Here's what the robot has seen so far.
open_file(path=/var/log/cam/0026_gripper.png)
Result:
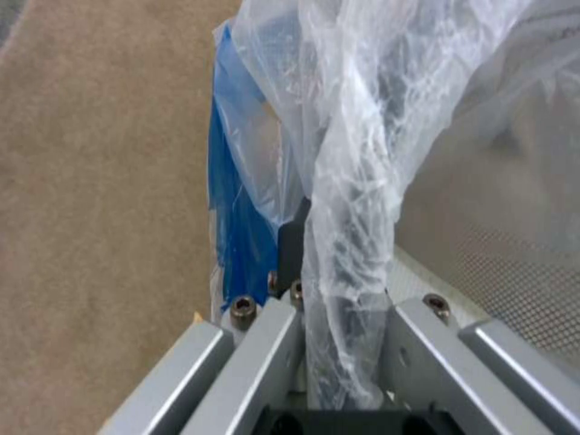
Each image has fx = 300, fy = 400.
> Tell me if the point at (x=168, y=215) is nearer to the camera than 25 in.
yep
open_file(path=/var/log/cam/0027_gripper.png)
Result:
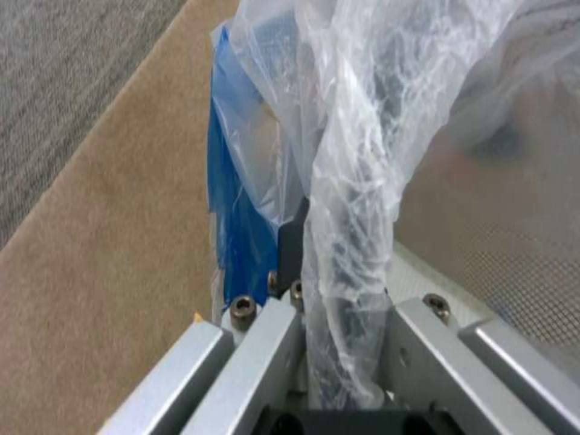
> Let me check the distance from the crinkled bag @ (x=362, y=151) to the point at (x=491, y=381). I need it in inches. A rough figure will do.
2 in
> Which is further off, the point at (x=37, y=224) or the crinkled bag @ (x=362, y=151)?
the point at (x=37, y=224)
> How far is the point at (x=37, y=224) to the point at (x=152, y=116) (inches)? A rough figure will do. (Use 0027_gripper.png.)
7 in
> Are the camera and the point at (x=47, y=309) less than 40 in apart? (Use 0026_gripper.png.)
yep
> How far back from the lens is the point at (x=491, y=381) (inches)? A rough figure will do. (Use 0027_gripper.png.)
3 in
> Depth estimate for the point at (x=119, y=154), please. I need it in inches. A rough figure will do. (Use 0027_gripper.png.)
17 in
